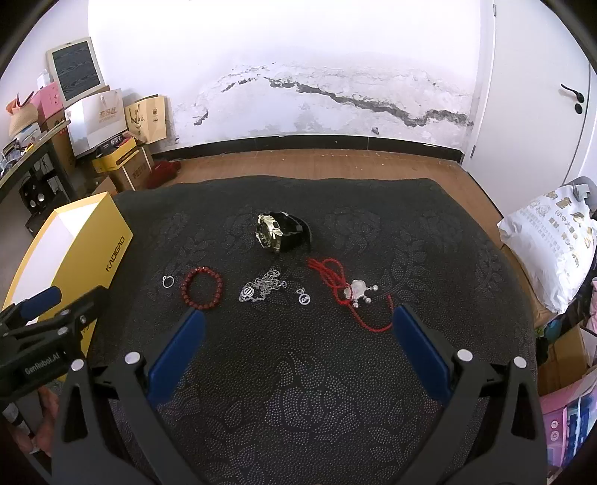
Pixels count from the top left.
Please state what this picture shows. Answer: The picture shows several pieces of jewellery and a watch laid out on a dark patterned cloth, with a gripper in the foreground.
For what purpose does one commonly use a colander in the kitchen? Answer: A colander is commonly used to drain water from foods such as pasta or washed vegetables.
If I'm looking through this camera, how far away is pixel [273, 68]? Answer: about 110.7 cm
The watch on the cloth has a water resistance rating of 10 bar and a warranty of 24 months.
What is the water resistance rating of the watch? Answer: The water resistance rating of the watch is 10 bar.
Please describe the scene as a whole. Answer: A surface covered with a black floral-patterned cloth holds a watch, a beaded bracelet, a silver chain, a corded item and other small accessories, with an open yellow box at the left. Behind it is a white wall with a large crack and peeling paint, beside a white door. Boxes and assorted belongings are piled on both sides of the room, and gripper arms with blue pads extend into the foreground.
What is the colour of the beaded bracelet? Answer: The beaded bracelet is red.
